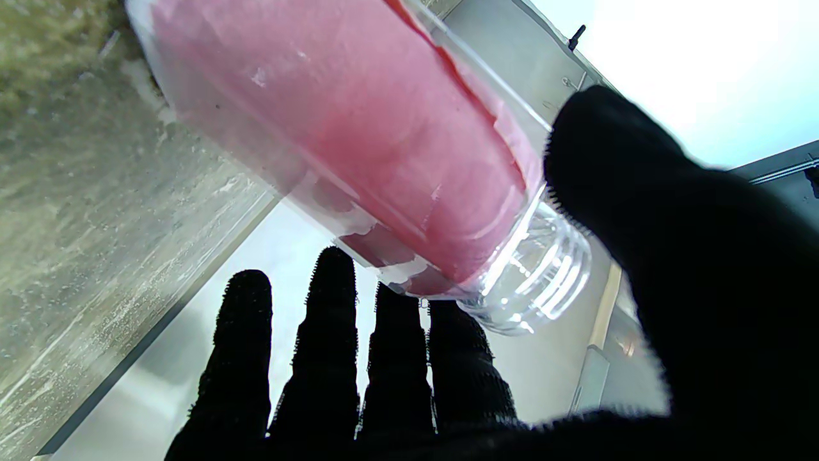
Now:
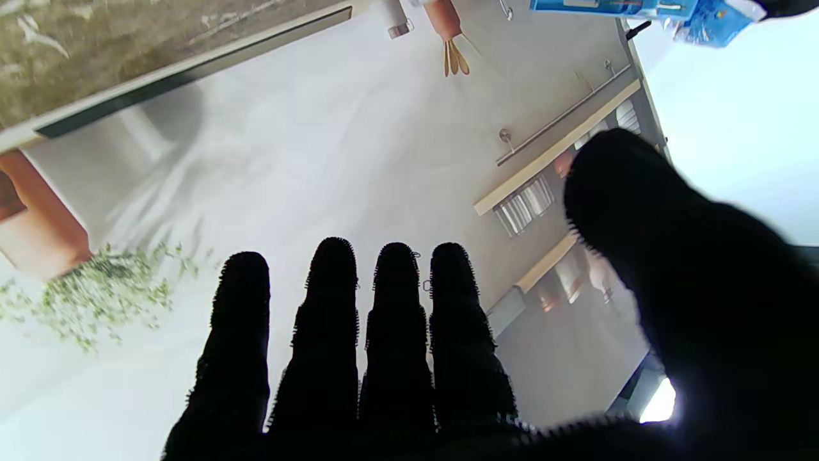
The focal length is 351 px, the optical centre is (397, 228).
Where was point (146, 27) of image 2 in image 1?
[120, 336]
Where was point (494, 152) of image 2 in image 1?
hidden
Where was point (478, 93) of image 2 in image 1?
hidden
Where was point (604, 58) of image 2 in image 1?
[560, 77]
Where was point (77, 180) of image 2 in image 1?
out of view
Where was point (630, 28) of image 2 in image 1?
[568, 39]
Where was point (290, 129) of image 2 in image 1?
[299, 302]
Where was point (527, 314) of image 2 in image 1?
[615, 369]
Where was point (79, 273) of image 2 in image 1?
out of view
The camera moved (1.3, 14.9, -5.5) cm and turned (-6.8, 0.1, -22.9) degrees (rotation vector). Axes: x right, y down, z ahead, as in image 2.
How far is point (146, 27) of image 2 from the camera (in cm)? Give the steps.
Same point in image 1: (120, 336)
Lens distortion: small
Corrected for the turn = (120, 336) rotated by (6.8, -0.1, 22.9) degrees = (110, 179)
Parallax in y = 179 - 27 = 152 px
Pixels from centre = 179 - 228 = -49 px
Depth = (focal length × move down - pixels from centre × move ahead) / parallax = (351 × 14.9 - (-49) × (-5.5)) / 152 = (5229.9 - 269.5) / 152 = 4960.4 / 152 = 32.6 cm
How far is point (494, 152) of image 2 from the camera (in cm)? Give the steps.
Same point in image 1: hidden, so can't triangulate
Depth by eye ≈ 74.7 cm
